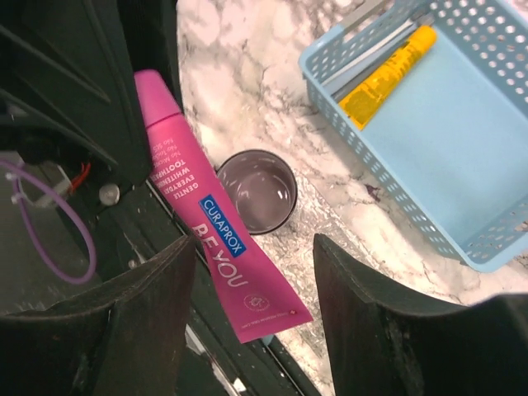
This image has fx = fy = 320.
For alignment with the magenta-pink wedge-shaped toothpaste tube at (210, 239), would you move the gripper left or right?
Left.
